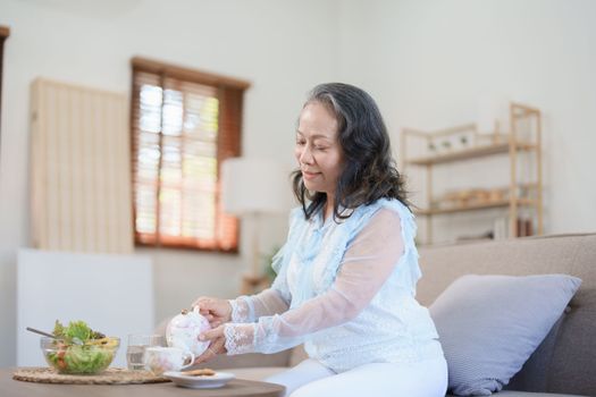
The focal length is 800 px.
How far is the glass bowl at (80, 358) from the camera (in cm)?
166.0
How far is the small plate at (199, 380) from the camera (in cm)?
151.1
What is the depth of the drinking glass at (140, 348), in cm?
169.8
